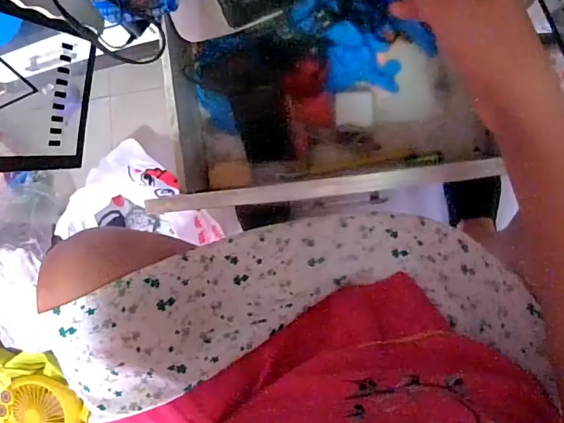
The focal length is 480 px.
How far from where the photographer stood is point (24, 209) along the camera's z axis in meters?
0.763

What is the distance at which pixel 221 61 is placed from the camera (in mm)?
590

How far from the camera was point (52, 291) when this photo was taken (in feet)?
1.130

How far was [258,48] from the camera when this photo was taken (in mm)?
564

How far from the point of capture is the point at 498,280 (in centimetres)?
36.4

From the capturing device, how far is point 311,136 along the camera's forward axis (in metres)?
0.613

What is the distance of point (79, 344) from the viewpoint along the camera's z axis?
34.3 centimetres

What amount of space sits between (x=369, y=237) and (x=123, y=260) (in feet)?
0.799

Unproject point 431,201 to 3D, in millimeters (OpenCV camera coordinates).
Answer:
(228, -12, 697)

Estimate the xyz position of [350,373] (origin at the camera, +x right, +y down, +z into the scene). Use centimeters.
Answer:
(5.8, 13.0, 36.5)

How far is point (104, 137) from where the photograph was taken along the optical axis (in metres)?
0.832

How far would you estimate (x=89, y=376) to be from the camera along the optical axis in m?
0.354

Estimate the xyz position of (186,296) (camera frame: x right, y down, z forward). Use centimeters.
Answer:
(-8.0, 7.3, 39.6)
